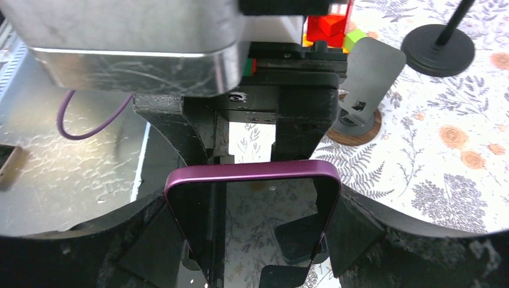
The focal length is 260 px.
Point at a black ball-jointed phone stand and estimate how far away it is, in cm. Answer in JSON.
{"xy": [437, 46], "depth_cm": 43.2}
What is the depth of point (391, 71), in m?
0.311
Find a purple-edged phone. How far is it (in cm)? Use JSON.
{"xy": [253, 208], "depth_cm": 10.9}
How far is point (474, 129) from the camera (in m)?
0.378
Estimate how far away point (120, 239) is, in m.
0.070
